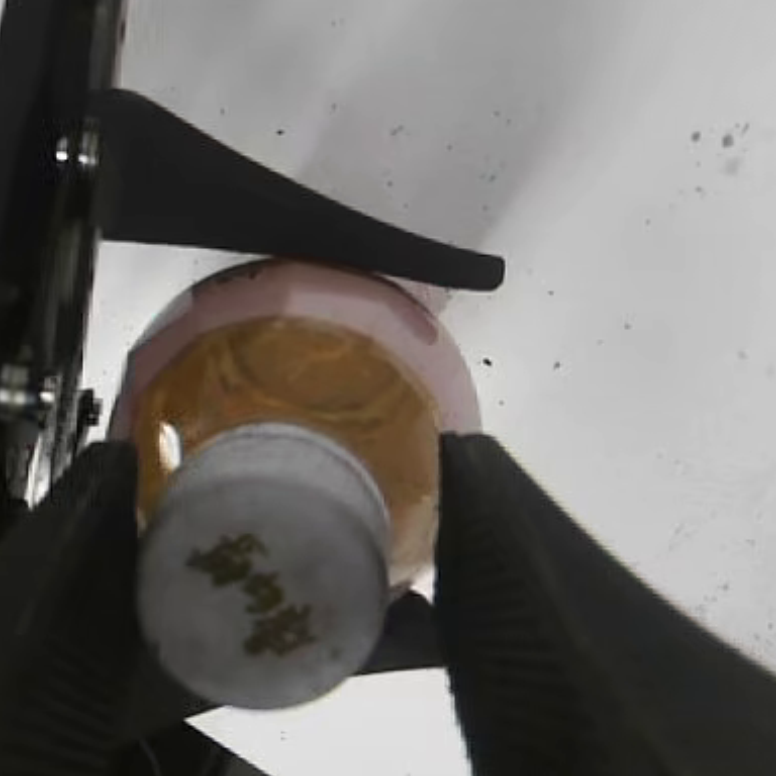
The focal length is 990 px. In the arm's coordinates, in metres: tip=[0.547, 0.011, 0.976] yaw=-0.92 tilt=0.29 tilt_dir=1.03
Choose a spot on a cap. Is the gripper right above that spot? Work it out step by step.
Cap: at (263, 566)
Going straight down, the gripper lands at: (292, 517)
Error right in the image ≈ -0.002 m
Error up in the image ≈ 0.001 m
Image right, in the arm's axes = (cos(yaw), sin(yaw)) = (cos(-0.92), sin(-0.92)) = (0.606, -0.796)
Image up, in the arm's axes = (-sin(yaw), cos(yaw)) = (0.796, 0.606)
Move = error right · image right + error up · image up = -0.002 · (0.606, -0.796) + 0.001 · (0.796, 0.606) = (0.000, 0.002) m
Goal = tip + move = (0.547, 0.011) + (0.000, 0.002) = (0.547, 0.013) m
Length of the move = √(0.000² + 0.002²) = 0.002 m
Lined up (within 0.02 m)? 0.002 < 0.02, so yes
